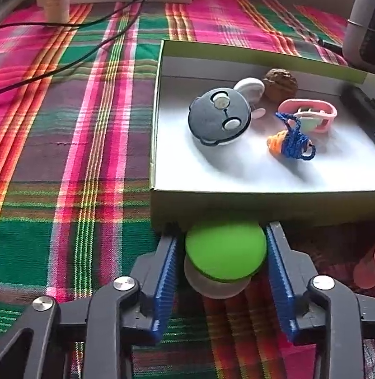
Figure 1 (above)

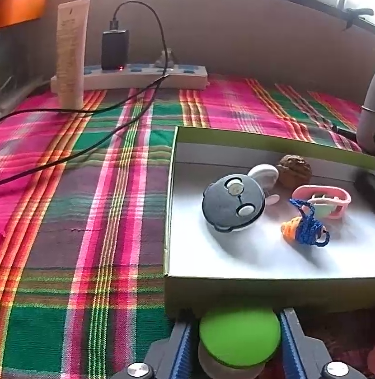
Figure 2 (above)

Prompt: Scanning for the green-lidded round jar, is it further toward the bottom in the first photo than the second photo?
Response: no

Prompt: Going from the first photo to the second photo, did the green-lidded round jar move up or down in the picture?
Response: down

